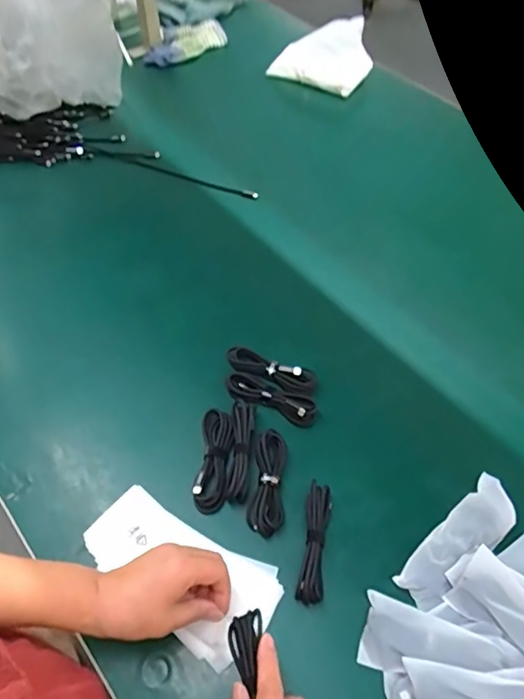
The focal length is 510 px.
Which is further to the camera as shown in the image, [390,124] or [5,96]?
[390,124]

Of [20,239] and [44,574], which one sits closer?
[44,574]

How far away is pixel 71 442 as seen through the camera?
70.5cm

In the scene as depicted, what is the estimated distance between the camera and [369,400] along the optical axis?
26.15 inches

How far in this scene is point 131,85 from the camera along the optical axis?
42.07 inches

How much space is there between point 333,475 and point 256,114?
0.73m

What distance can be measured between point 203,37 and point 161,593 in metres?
1.11

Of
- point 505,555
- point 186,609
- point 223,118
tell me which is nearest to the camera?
point 186,609

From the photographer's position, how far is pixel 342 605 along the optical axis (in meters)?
0.50

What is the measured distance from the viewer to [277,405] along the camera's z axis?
603 mm

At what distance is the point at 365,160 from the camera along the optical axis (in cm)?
98.5

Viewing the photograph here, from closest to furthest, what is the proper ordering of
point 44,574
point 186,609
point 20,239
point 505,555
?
point 44,574 → point 186,609 → point 505,555 → point 20,239

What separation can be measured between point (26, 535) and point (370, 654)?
0.35 metres

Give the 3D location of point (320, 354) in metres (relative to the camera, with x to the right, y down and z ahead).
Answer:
(0.080, 0.007, 0.701)

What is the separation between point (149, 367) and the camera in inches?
28.84

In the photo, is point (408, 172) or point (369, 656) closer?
point (369, 656)

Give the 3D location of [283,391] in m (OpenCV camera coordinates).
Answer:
(0.026, 0.050, 0.614)

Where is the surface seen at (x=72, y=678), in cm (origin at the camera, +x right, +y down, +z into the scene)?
(-12.9, 22.3, 34.9)

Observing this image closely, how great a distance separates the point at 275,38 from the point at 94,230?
23.98 inches

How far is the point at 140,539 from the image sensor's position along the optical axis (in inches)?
20.30

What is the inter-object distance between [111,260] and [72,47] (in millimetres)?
328

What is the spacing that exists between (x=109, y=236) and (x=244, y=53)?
0.57 meters

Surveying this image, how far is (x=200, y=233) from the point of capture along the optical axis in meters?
0.74
